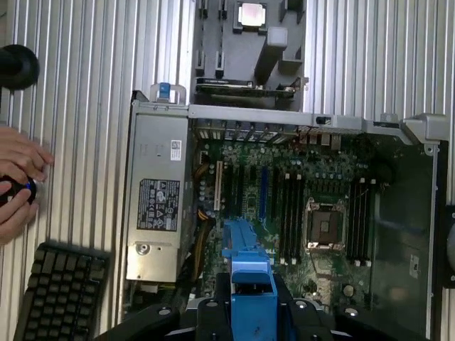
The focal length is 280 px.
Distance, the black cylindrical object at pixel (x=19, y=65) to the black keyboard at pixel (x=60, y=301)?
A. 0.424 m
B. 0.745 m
A
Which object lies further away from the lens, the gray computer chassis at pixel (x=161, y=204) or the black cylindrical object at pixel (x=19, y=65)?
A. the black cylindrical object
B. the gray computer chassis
A
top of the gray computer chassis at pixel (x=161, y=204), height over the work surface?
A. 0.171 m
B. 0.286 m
A
